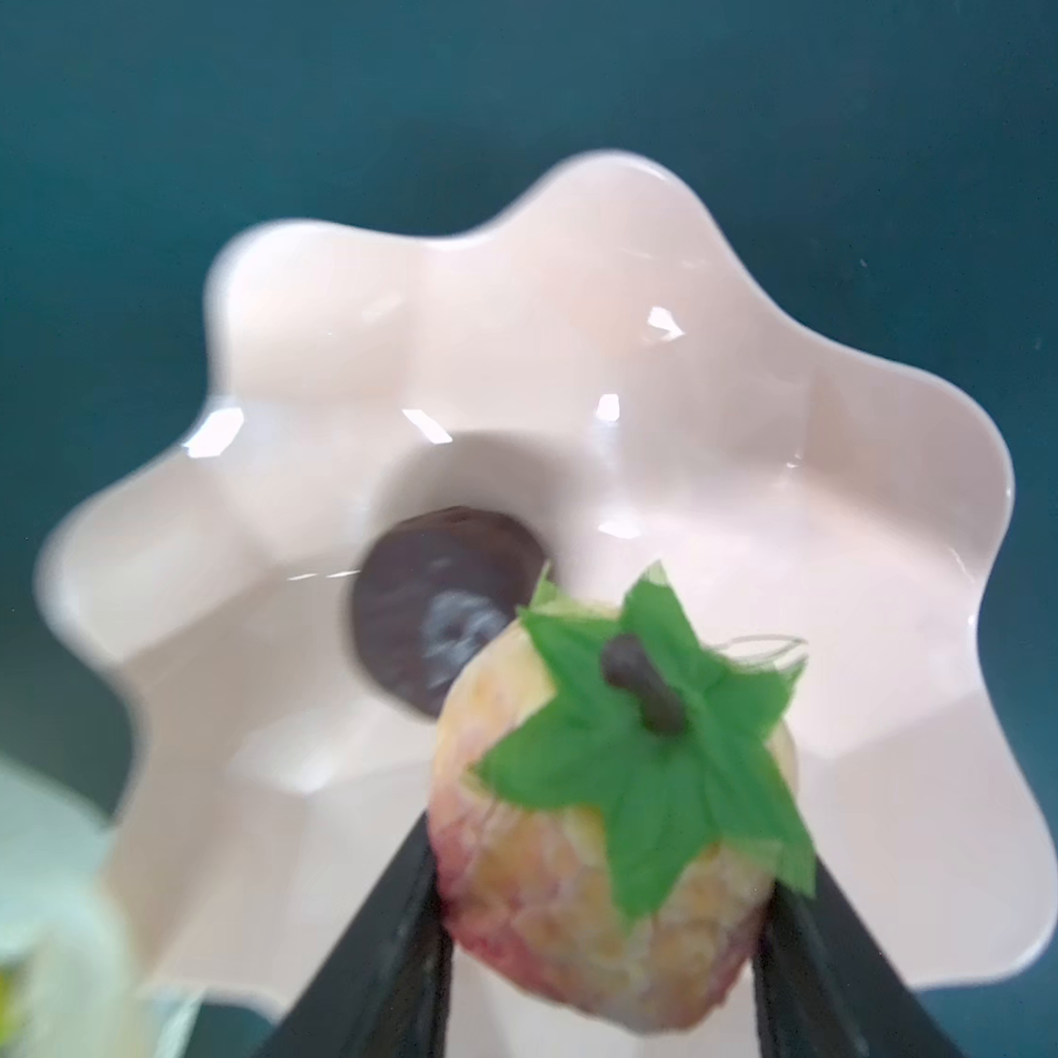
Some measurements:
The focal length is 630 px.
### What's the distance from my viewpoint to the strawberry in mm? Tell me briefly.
The depth is 65 mm.

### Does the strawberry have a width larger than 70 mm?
No.

